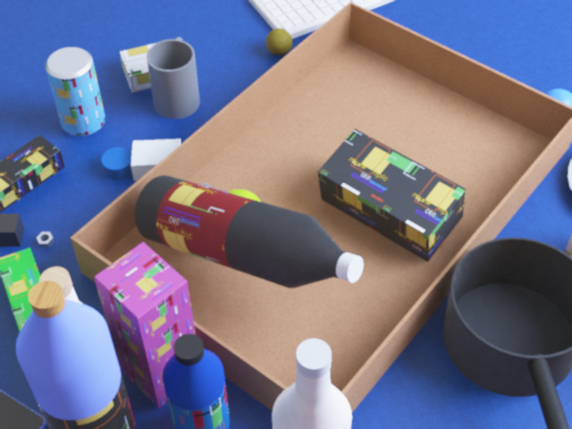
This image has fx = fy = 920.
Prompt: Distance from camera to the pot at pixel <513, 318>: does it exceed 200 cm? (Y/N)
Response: N

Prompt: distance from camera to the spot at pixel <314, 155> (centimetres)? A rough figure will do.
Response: 134 cm

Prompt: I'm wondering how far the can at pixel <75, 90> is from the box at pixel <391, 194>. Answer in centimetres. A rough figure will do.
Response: 47 cm

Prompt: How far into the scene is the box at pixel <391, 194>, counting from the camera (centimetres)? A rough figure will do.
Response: 120 cm

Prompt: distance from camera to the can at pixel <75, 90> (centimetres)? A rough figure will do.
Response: 130 cm

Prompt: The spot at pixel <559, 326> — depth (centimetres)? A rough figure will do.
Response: 116 cm

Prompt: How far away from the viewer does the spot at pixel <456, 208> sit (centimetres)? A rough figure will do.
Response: 120 cm

